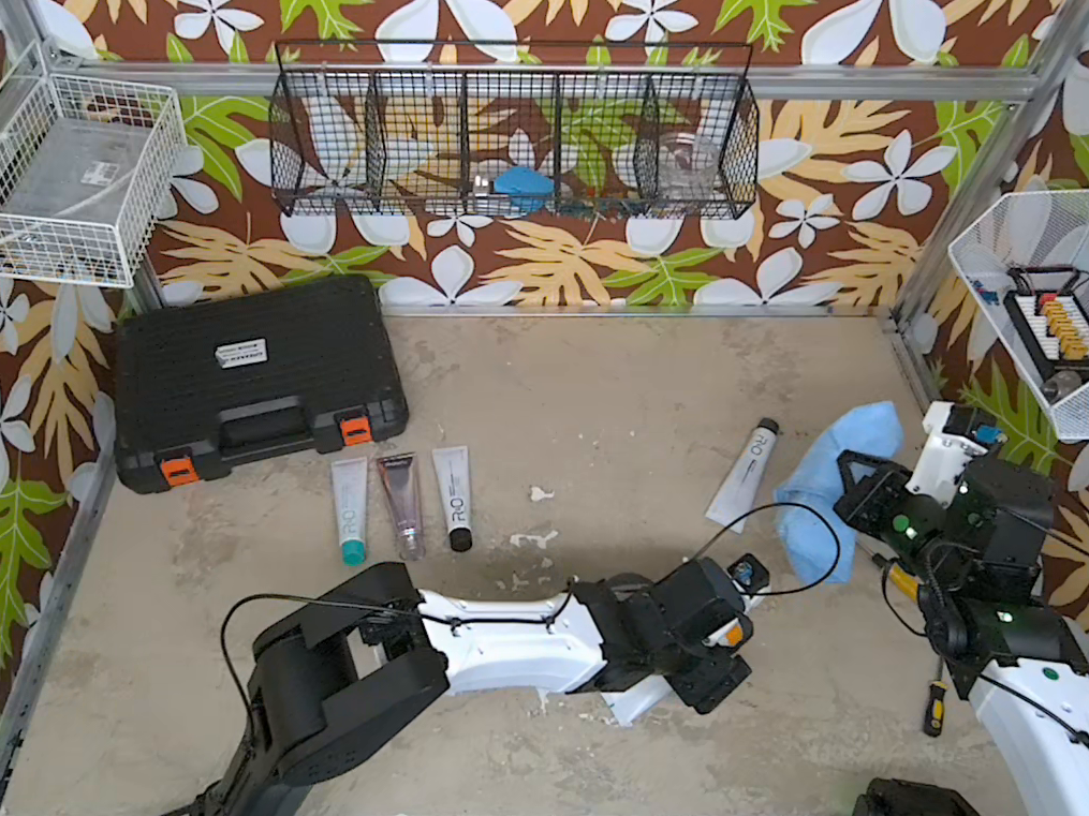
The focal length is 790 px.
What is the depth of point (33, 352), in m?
0.94
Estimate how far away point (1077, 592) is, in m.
0.91
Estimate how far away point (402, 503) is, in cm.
101.5
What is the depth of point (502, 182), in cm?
97.1
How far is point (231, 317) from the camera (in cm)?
115.0
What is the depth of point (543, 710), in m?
0.85
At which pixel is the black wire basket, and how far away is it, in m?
(376, 132), 0.992 m
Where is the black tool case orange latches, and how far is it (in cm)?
(211, 386), 105.9 cm
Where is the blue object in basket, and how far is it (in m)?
(526, 188), 0.964 m
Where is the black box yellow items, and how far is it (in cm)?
(1045, 303), 86.3 cm
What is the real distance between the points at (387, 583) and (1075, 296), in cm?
83.4
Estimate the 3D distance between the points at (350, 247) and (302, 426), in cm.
31.1
